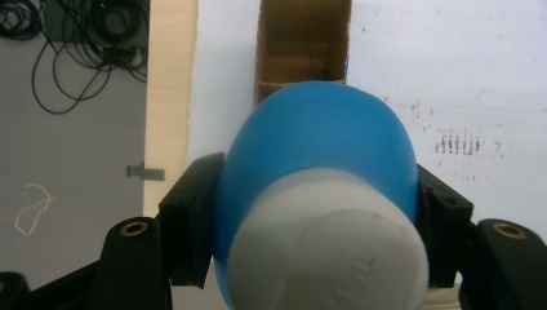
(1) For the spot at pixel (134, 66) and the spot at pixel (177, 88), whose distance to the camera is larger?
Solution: The spot at pixel (134, 66)
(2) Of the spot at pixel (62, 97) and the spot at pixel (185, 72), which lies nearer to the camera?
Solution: The spot at pixel (185, 72)
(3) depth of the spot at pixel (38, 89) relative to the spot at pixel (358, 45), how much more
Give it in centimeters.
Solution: 57.5 centimetres
